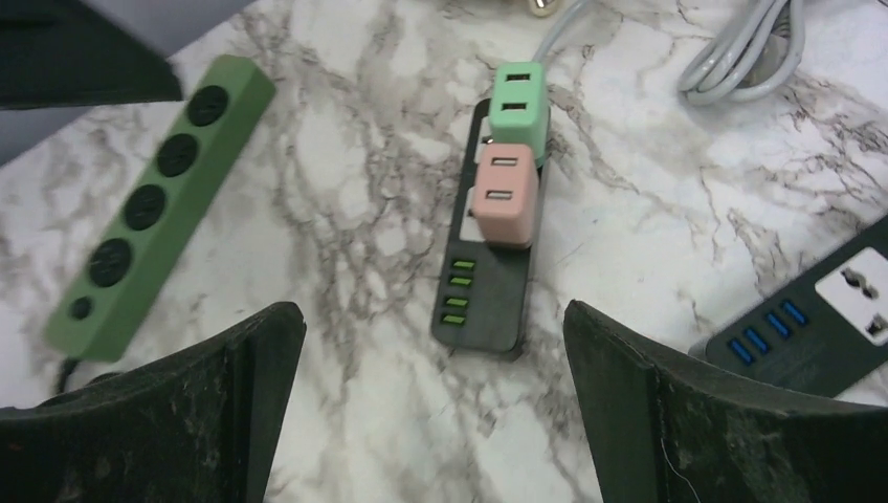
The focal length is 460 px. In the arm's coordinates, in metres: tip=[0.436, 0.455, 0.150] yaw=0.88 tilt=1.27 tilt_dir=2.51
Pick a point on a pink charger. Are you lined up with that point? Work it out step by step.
Pink charger: at (507, 178)
Where the gripper would land if lowered vertically: (482, 369)
Error right in the picture ≈ 0.026 m
Error up in the picture ≈ 0.076 m
Picture right, in the arm's axes = (cos(yaw), sin(yaw)) = (cos(0.88), sin(0.88)) = (0.637, 0.771)
Picture up, in the arm's axes = (-sin(yaw), cos(yaw)) = (-0.771, 0.637)
Move = error right × picture right + error up × picture up = 0.026 × (0.637, 0.771) + 0.076 × (-0.771, 0.637) = (-0.042, 0.068) m
New position = tip + move = (0.436, 0.455) + (-0.042, 0.068) = (0.394, 0.523) m
Length of the move = √((-0.042)² + 0.068²) = 0.080 m
Lined up (within 0.02 m)? 0.080 ≥ 0.02, so no
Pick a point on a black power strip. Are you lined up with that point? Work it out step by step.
Black power strip: at (803, 345)
Where the gripper would land if lowered vertically: (482, 369)
Error right in the picture ≈ 0.153 m
Error up in the picture ≈ 0.000 m
Picture right, in the arm's axes = (cos(yaw), sin(yaw)) = (cos(0.88), sin(0.88)) = (0.637, 0.771)
Picture up, in the arm's axes = (-sin(yaw), cos(yaw)) = (-0.771, 0.637)
Move = error right × picture right + error up × picture up = 0.153 × (0.637, 0.771) + 0.000 × (-0.771, 0.637) = (0.097, 0.118) m
New position = tip + move = (0.436, 0.455) + (0.097, 0.118) = (0.533, 0.573) m
Length of the move = √(0.097² + 0.118²) = 0.153 m
Lined up (within 0.02 m)? 0.153 ≥ 0.02, so no
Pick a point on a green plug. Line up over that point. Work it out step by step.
Green plug: at (519, 102)
Where the gripper would land if lowered vertically: (482, 369)
Error right in the picture ≈ 0.035 m
Error up in the picture ≈ 0.119 m
Picture right, in the arm's axes = (cos(yaw), sin(yaw)) = (cos(0.88), sin(0.88)) = (0.637, 0.771)
Picture up, in the arm's axes = (-sin(yaw), cos(yaw)) = (-0.771, 0.637)
Move = error right × picture right + error up × picture up = 0.035 × (0.637, 0.771) + 0.119 × (-0.771, 0.637) = (-0.069, 0.103) m
New position = tip + move = (0.436, 0.455) + (-0.069, 0.103) = (0.367, 0.558) m
Length of the move = √((-0.069)² + 0.103²) = 0.124 m
Lined up already (within 0.02 m)? 0.124 ≥ 0.02, so no
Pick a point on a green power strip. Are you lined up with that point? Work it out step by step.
Green power strip: at (96, 319)
Where the gripper would land if lowered vertically: (482, 369)
Error right in the picture ≈ -0.258 m
Error up in the picture ≈ 0.039 m
Picture right, in the arm's axes = (cos(yaw), sin(yaw)) = (cos(0.88), sin(0.88)) = (0.637, 0.771)
Picture up, in the arm's axes = (-sin(yaw), cos(yaw)) = (-0.771, 0.637)
Move = error right × picture right + error up × picture up = -0.258 × (0.637, 0.771) + 0.039 × (-0.771, 0.637) = (-0.194, -0.174) m
New position = tip + move = (0.436, 0.455) + (-0.194, -0.174) = (0.242, 0.281) m
Length of the move = √((-0.194)² + (-0.174)²) = 0.261 m
Lined up (within 0.02 m)? 0.261 ≥ 0.02, so no
